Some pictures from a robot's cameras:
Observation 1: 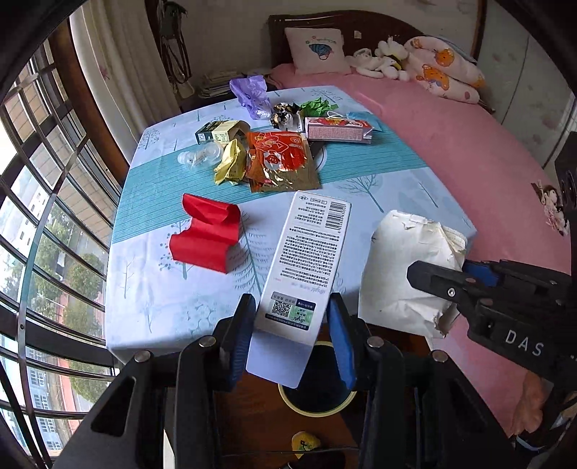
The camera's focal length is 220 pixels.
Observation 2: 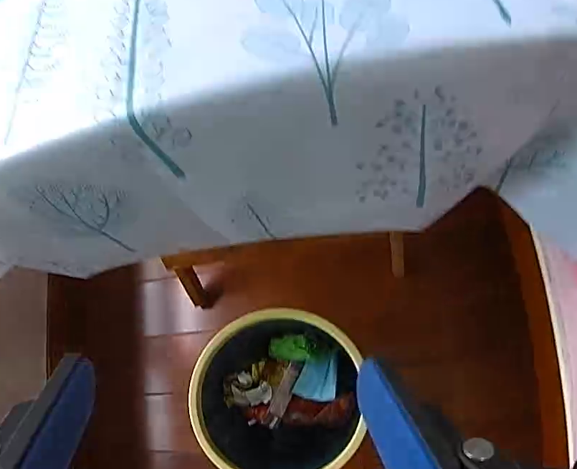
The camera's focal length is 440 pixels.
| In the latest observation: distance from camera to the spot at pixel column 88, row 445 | 31.5 inches |
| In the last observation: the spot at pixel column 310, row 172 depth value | 9.9 inches |
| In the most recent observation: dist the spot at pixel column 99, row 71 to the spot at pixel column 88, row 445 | 34.4 inches |
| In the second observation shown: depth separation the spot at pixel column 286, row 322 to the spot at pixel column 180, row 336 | 10.2 inches |
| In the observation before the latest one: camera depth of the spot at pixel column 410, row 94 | 37.5 inches |
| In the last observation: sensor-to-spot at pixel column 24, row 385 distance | 27.2 inches |
